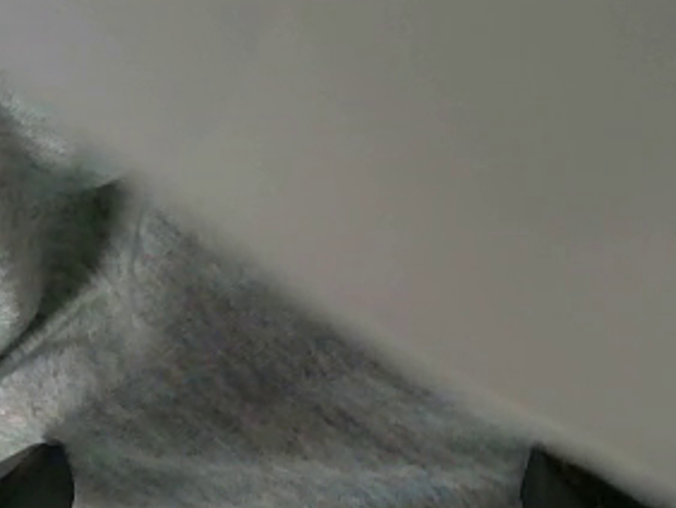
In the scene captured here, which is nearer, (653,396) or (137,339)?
(653,396)

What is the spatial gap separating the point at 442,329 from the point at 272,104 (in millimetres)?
38

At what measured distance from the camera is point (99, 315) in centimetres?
14.5

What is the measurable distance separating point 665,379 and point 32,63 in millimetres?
90

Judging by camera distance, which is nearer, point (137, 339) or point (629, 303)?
point (629, 303)

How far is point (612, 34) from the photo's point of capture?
10.4 centimetres

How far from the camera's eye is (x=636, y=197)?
11.1cm

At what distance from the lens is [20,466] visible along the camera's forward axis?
128 mm

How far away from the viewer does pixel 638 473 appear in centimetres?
12.9

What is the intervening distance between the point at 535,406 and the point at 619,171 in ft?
0.12

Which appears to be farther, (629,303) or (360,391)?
(360,391)

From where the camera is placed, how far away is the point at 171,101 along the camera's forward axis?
0.13 m

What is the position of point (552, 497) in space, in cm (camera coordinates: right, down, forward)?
(3.0, 3.5, 13.0)

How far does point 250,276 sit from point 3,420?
0.156 ft

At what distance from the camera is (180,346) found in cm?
14.3

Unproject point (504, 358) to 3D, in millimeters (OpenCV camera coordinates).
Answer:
(23, 14, 126)

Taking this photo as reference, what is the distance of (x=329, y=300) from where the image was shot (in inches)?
5.15

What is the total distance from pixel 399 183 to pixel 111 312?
0.05 metres

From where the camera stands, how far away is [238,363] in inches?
5.54

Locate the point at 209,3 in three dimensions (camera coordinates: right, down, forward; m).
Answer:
(-0.017, -0.032, 0.126)

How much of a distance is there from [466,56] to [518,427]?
0.175ft
